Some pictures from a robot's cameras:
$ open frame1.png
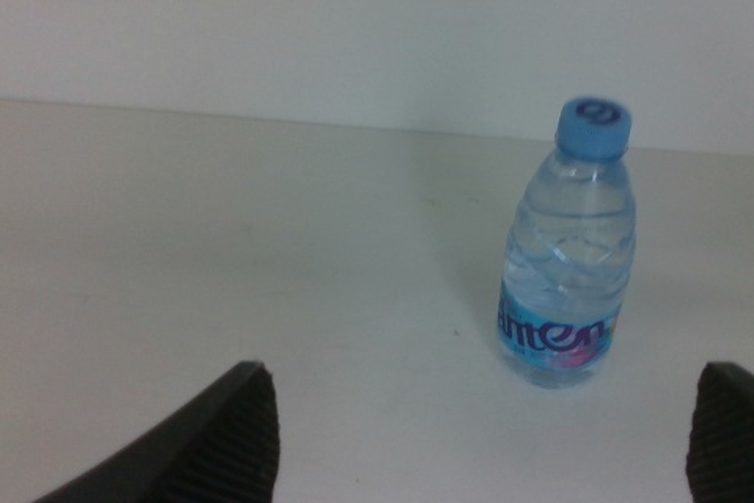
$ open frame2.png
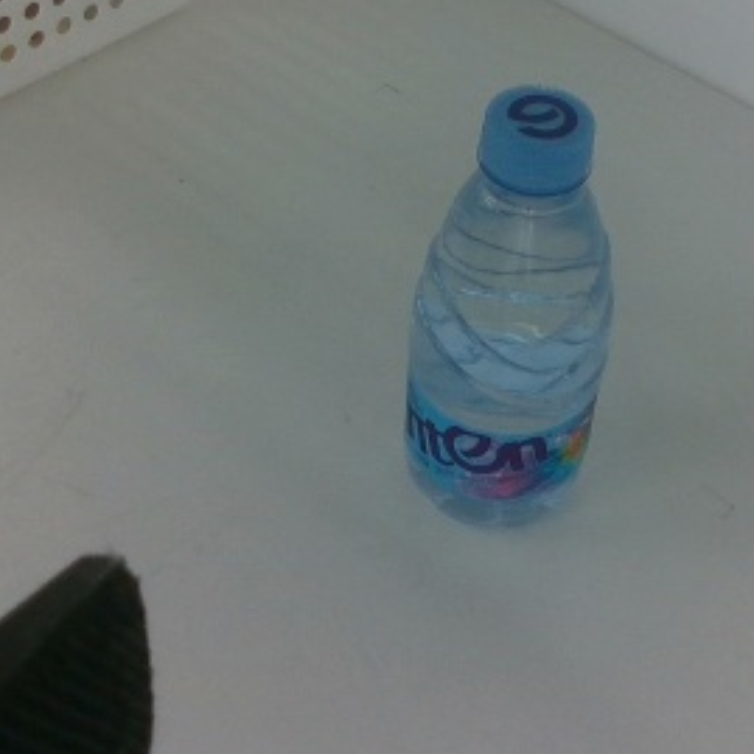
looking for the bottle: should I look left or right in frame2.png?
right
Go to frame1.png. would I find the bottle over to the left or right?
right
